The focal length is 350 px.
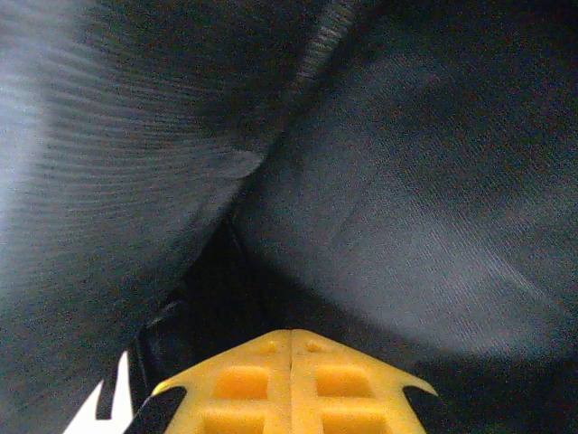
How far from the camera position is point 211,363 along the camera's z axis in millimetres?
72

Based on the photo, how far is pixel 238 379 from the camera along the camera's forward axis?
71 mm

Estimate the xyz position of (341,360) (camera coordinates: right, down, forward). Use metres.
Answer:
(0.010, 0.030, 0.073)

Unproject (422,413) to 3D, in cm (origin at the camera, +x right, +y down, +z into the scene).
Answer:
(2.1, 3.2, 5.6)

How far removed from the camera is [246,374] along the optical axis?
7.1 cm

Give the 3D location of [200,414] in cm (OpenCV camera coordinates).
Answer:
(-1.5, 3.3, 5.7)

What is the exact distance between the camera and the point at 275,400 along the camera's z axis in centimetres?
6.0

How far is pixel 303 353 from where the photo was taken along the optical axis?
7.6 centimetres

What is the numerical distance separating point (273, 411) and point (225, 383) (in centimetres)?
1.6

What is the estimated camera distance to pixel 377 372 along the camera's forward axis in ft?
0.225

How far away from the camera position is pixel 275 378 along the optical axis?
0.067 m

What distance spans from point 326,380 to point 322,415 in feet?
0.047

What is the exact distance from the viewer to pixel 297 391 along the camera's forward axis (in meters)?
0.062

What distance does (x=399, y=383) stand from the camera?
0.211ft
